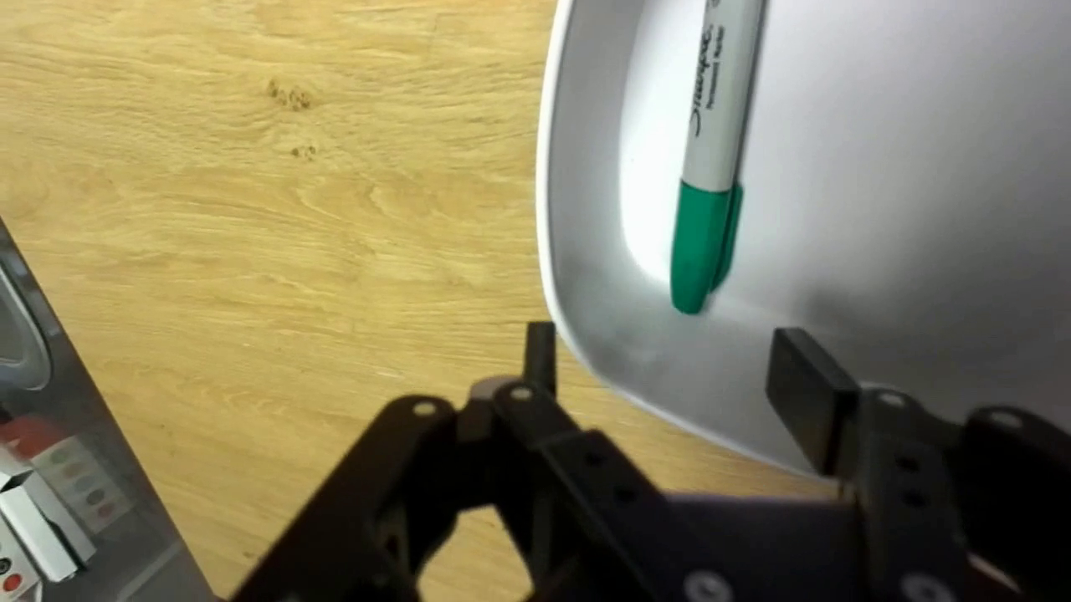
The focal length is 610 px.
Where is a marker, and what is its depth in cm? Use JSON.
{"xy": [710, 151], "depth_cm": 21.3}
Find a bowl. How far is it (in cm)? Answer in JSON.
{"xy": [576, 210], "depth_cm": 20.5}
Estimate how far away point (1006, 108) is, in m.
0.179
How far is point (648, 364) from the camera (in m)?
0.217
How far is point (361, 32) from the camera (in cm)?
26.0
